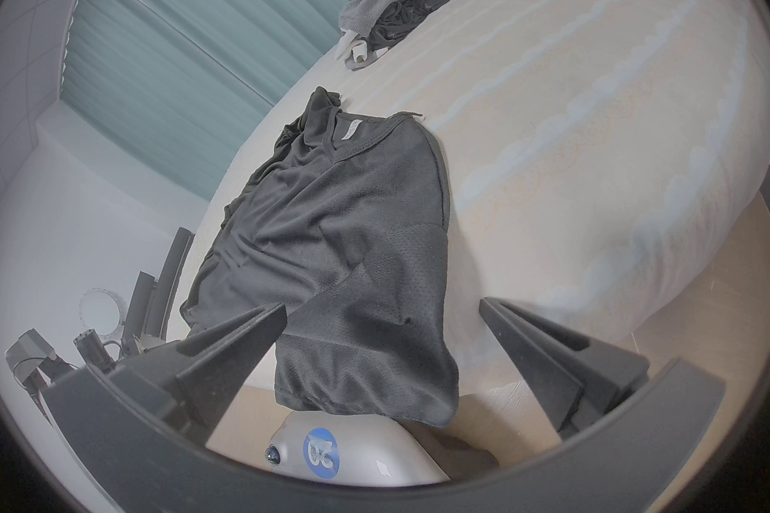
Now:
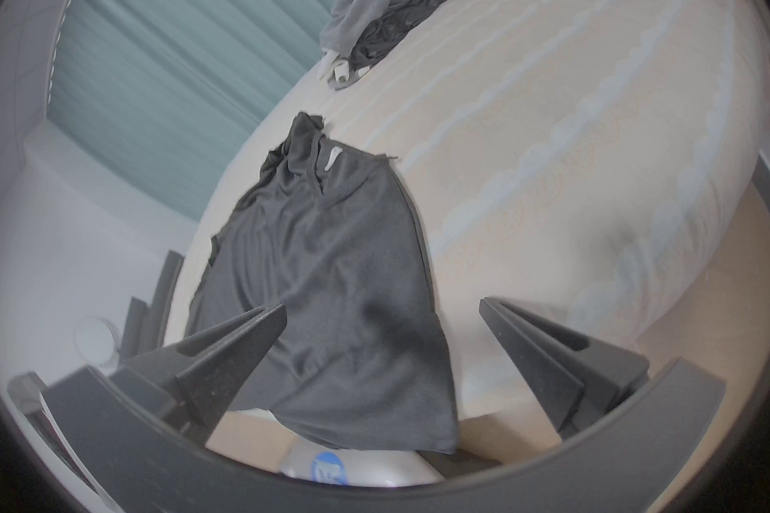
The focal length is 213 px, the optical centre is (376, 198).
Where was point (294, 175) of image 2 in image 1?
[310, 148]
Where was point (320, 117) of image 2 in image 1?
[337, 95]
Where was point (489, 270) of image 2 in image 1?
[504, 230]
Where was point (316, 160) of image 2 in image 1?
[332, 134]
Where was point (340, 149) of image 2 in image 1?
[359, 121]
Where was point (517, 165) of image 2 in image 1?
[534, 133]
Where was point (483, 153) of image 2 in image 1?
[501, 123]
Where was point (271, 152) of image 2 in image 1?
[287, 126]
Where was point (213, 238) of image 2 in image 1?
[226, 207]
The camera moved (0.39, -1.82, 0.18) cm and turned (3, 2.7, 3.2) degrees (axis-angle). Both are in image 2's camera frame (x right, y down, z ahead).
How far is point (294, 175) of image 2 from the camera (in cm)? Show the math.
Match in image 1: (310, 148)
Lens distortion: small
Without the rotation = (310, 148) rotated by (-3, -2.7, -3.2) degrees = (297, 163)
Shift in y = 163 - 175 = -12 px
Pixels from centre = 163 - 198 = -35 px
Depth = (focal length · move down - pixels from centre · move ahead) / shift = (213 · (-1.82) - (-35) · 0.18) / (-12) = (-387.66 - (-6.3)) / (-12) = -381.36 / (-12) = 31.8 cm
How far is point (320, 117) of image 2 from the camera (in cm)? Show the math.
Match in image 1: (337, 95)
Lens distortion: small
Without the rotation = (337, 95) rotated by (-3, -2.7, -3.2) degrees = (322, 110)
Shift in y = 110 - 117 = -7 px, too small to triangulate
Estimated depth ≈ 37.1 cm
